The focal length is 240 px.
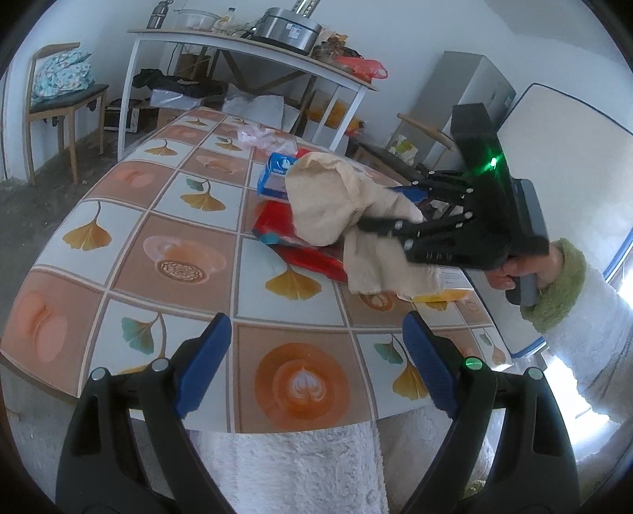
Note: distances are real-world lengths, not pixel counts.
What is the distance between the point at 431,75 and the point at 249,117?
189.1 cm

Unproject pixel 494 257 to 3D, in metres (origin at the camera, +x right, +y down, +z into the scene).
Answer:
(0.115, 0.004, 0.126)

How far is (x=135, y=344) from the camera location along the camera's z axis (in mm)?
114

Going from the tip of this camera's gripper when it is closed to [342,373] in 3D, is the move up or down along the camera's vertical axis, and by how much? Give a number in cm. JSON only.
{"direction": "down", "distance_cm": 5.9}

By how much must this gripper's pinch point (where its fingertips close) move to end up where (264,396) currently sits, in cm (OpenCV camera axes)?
(-3.3, 5.8, 0.0)

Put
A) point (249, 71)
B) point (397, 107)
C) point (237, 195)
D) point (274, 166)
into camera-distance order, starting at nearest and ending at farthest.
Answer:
point (274, 166)
point (237, 195)
point (249, 71)
point (397, 107)

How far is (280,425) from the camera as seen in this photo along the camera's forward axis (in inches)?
4.69

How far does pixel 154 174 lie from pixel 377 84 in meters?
2.36

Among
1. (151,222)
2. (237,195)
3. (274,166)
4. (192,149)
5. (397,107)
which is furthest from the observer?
(397,107)

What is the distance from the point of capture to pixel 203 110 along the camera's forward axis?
518mm

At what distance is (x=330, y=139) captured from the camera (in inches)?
70.52

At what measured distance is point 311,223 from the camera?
212mm

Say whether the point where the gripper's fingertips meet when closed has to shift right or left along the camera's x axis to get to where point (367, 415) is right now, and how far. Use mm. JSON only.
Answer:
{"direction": "right", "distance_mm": 38}

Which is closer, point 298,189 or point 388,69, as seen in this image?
point 298,189

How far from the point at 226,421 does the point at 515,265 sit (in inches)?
8.12

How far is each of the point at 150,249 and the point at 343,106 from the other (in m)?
2.22

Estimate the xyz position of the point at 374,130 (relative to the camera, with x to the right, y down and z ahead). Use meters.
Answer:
(0.581, -1.214, 2.185)

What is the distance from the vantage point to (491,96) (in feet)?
4.47

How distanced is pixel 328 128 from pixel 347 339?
1875 mm

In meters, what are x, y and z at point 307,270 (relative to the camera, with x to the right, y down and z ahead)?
(-0.010, 0.019, 0.236)

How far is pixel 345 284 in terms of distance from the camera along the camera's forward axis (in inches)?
9.64

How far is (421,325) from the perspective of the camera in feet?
0.32

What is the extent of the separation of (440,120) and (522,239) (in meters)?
2.10

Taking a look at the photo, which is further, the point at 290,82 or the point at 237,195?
the point at 290,82

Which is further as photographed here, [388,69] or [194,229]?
[388,69]

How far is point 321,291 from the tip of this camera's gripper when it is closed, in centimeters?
9.5

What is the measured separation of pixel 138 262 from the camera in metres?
0.15
